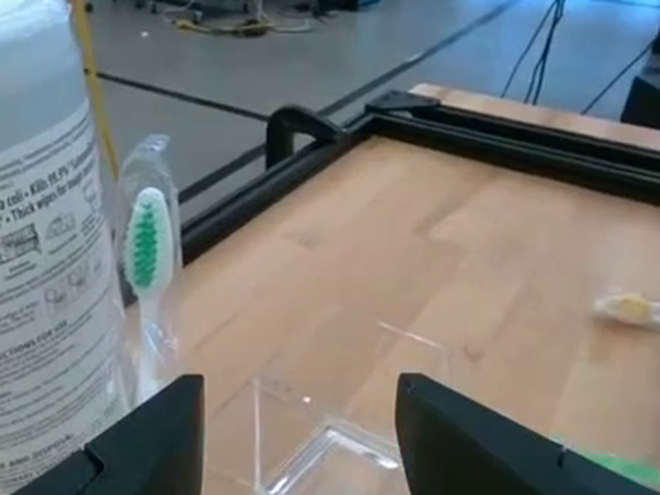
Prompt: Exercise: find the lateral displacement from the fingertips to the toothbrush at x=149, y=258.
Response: 3.7 centimetres left.

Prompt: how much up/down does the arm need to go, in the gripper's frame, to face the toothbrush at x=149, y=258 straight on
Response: 0.5 centimetres up.

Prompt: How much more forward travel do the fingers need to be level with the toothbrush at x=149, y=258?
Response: 6.8 centimetres.

